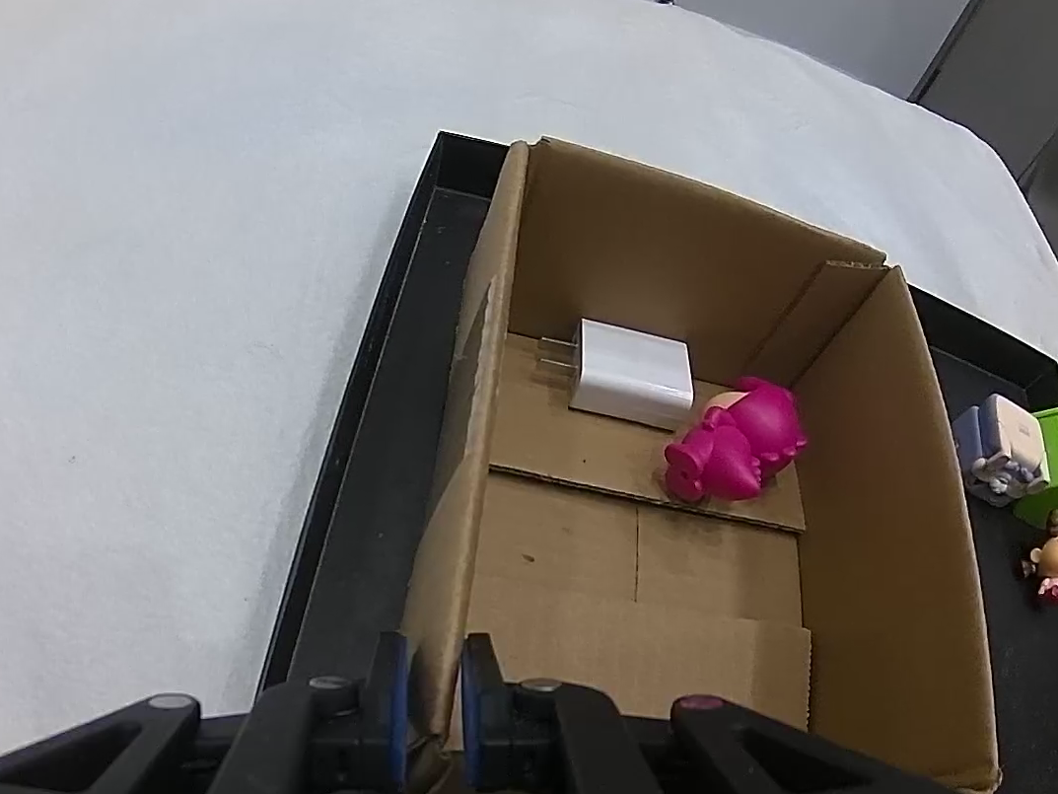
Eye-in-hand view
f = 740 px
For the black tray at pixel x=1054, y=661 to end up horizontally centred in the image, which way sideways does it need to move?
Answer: left
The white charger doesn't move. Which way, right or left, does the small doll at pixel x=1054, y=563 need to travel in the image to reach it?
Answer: left
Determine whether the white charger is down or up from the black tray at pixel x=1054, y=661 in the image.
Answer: up
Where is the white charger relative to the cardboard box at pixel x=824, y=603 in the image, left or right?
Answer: left
